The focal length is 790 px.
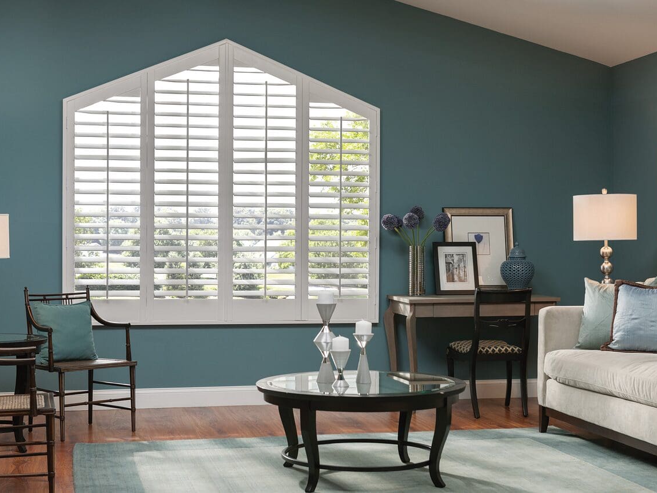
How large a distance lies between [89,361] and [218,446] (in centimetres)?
98

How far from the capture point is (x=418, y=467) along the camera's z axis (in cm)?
342

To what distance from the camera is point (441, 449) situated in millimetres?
3462

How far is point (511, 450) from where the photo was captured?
13.4 feet

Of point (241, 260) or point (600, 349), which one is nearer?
point (600, 349)

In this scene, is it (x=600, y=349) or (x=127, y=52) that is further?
(x=127, y=52)

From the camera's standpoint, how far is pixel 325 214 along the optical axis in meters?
5.54

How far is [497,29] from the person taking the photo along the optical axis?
19.2 feet

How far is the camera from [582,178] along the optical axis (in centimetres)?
607

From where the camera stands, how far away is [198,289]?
5331 millimetres

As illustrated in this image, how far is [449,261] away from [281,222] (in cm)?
125

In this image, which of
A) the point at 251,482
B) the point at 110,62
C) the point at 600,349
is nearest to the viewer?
the point at 251,482

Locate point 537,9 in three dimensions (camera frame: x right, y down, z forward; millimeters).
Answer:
(1379, -1567, 5245)

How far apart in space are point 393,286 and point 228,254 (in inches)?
47.5

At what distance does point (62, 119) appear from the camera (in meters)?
5.20

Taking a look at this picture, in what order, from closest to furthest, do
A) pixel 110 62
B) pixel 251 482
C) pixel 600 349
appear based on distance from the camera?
1. pixel 251 482
2. pixel 600 349
3. pixel 110 62

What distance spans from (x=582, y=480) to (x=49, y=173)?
12.2ft

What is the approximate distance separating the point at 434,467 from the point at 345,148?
108 inches

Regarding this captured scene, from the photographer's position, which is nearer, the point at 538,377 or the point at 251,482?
the point at 251,482

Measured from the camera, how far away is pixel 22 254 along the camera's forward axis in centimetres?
516

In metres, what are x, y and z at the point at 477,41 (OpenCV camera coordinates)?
(1.10, -1.52, 5.87)

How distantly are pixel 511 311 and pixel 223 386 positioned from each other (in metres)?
2.01

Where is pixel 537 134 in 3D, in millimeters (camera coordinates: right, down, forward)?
(1579, -842, 5990)
